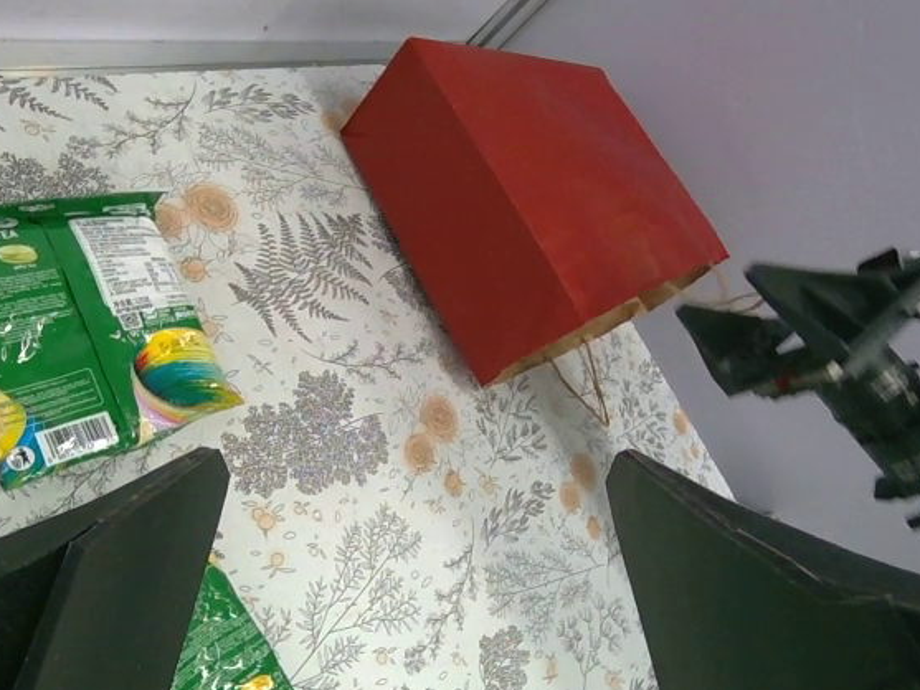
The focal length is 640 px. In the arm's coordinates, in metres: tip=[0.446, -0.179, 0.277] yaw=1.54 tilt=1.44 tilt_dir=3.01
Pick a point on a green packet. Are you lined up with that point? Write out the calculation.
Green packet: pixel (86, 354)
Spot straight below the gripper: (101, 618)
Offset right in the image ≈ -0.047 m
Offset up in the image ≈ 0.127 m
Image right, in the arm's axes = (cos(yaw), sin(yaw)) = (cos(1.54), sin(1.54)) = (0.031, 1.000)
Image up, in the arm's axes = (-sin(yaw), cos(yaw)) = (-1.000, 0.031)
Move = offset right × image right + offset up × image up = -0.047 × (0.031, 1.000) + 0.127 × (-1.000, 0.031) = (-0.128, -0.043) m
New position = tip + move = (0.446, -0.179) + (-0.128, -0.043) = (0.318, -0.222) m
Length of the move = √((-0.128)² + (-0.043)²) = 0.135 m
Lined up (within 0.02 m)? 0.135 ≥ 0.02, so no
